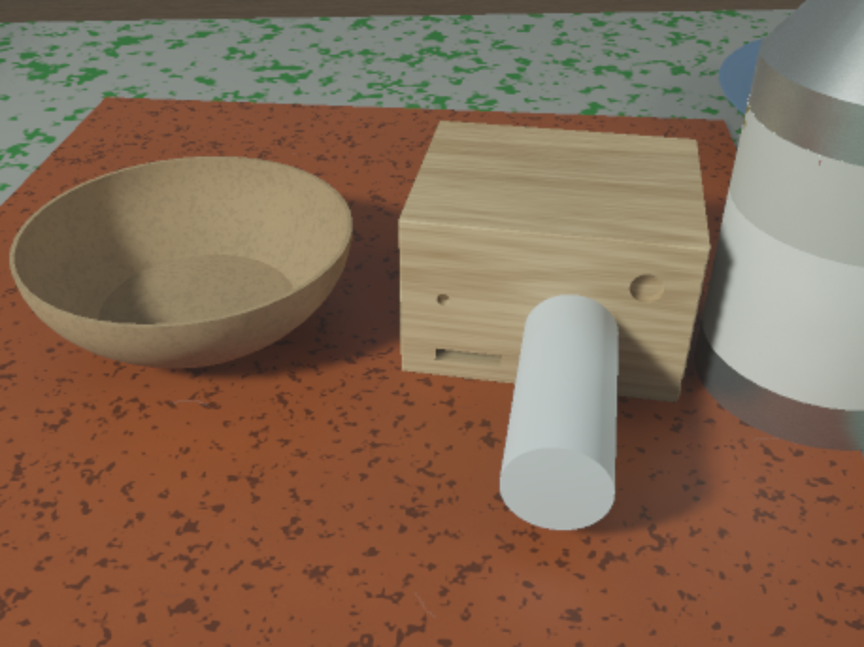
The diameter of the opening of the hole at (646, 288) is 0.9 cm.
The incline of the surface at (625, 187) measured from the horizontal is 0°.
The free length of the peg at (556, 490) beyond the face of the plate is 6.4 cm.
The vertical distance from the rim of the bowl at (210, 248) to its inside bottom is 2.9 cm.
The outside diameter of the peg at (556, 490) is 2.7 cm.
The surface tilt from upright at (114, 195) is 16°.
